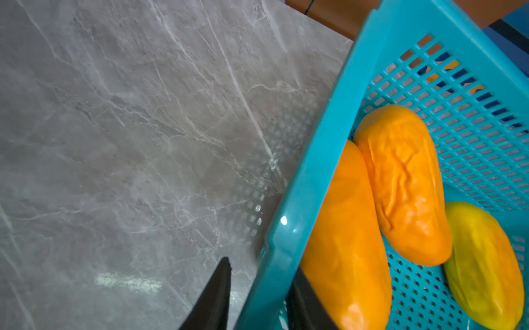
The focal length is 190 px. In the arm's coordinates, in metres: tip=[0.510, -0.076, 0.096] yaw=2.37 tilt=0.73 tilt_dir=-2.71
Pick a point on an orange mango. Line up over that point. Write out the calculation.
Orange mango: pixel (346, 242)
Spot straight below the gripper: (259, 266)
Gap right in the picture: about 0.060 m
Gap up in the picture: about 0.006 m
Picture right, in the arm's axes = (cos(yaw), sin(yaw)) = (cos(2.37), sin(2.37)) = (-0.717, 0.697)
Picture up, in the arm's axes = (-sin(yaw), cos(yaw)) = (-0.697, -0.717)
Move = gap right * picture right + gap up * picture up = 0.060 * (-0.717, 0.697) + 0.006 * (-0.697, -0.717) = (-0.047, 0.038) m
Goal = tip + move = (0.510, -0.076) + (-0.047, 0.038) = (0.463, -0.038) m
Length of the move = sqrt((-0.047)^2 + 0.038^2) = 0.060 m
Already lined up (within 0.02 m)? 0.060 >= 0.02, so no
